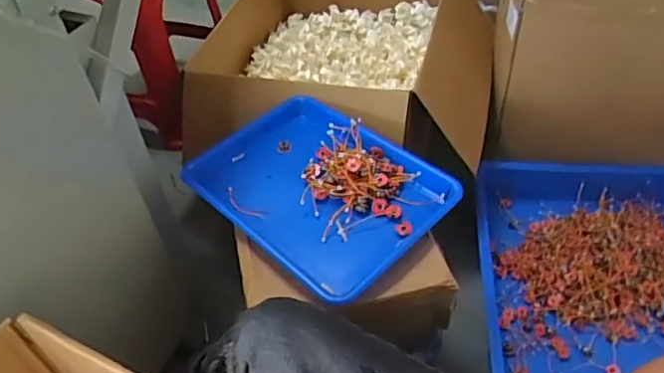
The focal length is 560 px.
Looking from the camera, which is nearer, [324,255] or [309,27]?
[324,255]

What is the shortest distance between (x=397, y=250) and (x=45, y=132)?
1.485 feet

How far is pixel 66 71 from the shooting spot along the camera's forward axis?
2.026 ft

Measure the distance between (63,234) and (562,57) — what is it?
868 mm

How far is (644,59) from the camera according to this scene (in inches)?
38.92

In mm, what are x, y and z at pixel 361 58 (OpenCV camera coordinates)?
(69, -300, 1309)

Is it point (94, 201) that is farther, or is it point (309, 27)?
point (309, 27)

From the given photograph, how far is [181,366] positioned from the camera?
954mm

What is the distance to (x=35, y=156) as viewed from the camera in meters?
0.69

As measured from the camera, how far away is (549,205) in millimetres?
1176

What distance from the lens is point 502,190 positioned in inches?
46.67

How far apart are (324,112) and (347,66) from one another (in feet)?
1.44

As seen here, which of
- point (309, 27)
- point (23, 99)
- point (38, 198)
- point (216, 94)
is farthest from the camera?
point (309, 27)

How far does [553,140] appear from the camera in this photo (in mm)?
1161

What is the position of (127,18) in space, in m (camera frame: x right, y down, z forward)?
(-0.412, -0.339, 1.123)

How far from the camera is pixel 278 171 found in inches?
32.68

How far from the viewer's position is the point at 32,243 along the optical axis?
0.73 meters

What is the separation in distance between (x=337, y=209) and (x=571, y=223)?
0.56 metres

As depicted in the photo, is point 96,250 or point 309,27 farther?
point 309,27

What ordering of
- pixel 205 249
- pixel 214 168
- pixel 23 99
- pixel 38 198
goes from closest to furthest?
pixel 23 99 → pixel 38 198 → pixel 214 168 → pixel 205 249

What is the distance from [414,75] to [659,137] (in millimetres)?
497

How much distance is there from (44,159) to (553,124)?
921mm

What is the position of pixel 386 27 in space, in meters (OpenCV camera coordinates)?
(0.129, -0.378, 1.330)
